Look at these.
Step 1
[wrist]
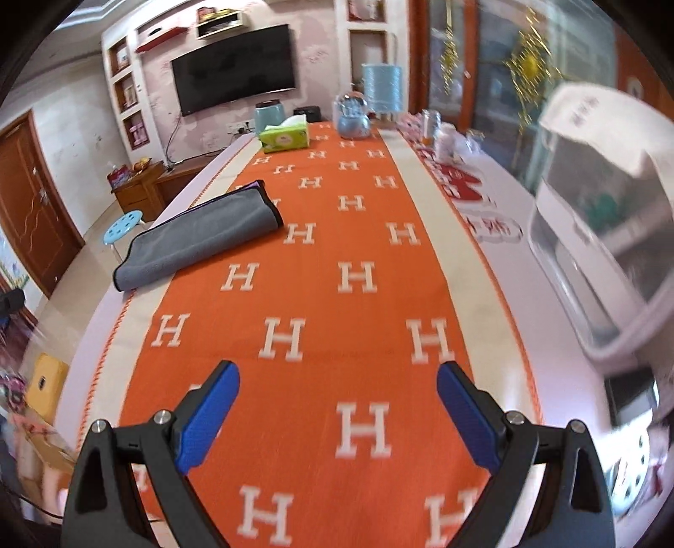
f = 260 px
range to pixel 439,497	14.4 centimeters.
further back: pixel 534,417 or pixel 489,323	Pixel 489,323.
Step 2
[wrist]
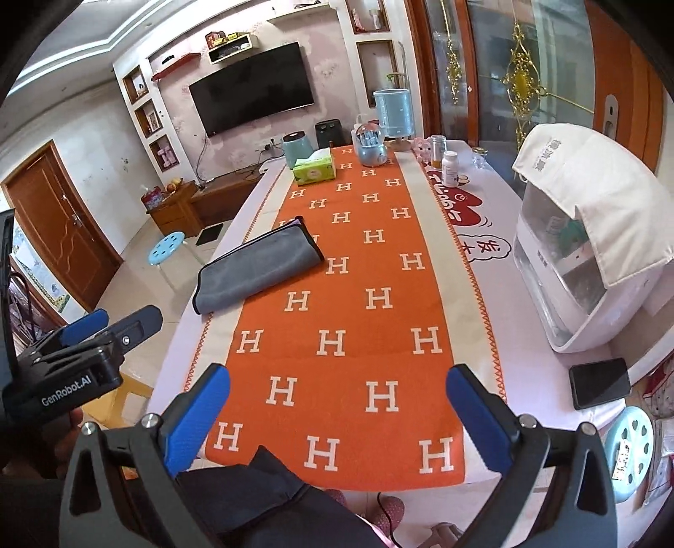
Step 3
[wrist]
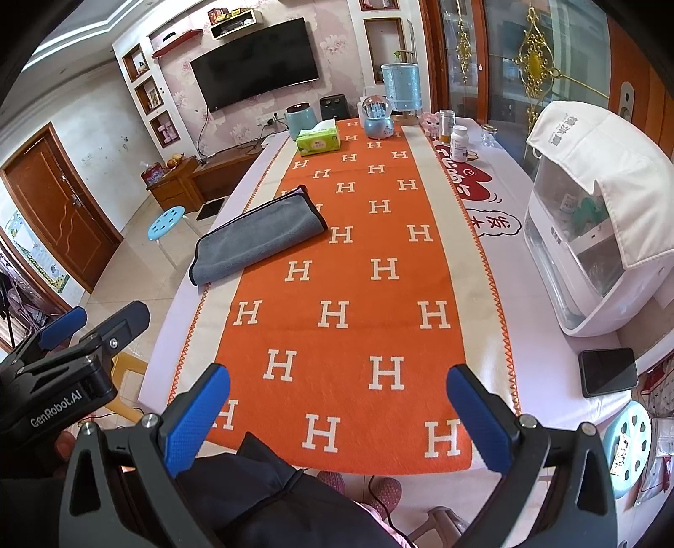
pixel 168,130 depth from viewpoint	191.7 centimeters.
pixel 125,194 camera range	252.9 centimeters.
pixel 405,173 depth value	59.6 centimeters.
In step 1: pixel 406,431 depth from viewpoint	18.7 centimeters.
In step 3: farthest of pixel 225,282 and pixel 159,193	Pixel 159,193.
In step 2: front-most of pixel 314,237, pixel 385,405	Pixel 385,405.
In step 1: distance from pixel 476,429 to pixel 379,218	36.0 centimeters.
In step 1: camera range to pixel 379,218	39.0 centimeters.
